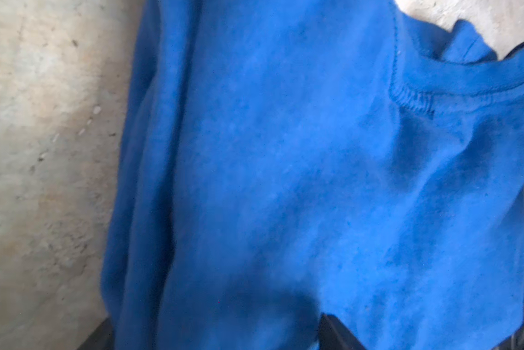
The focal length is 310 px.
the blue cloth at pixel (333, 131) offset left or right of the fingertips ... Right: 3 cm.
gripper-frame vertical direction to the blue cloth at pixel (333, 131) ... Up.
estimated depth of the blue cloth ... 9 cm.
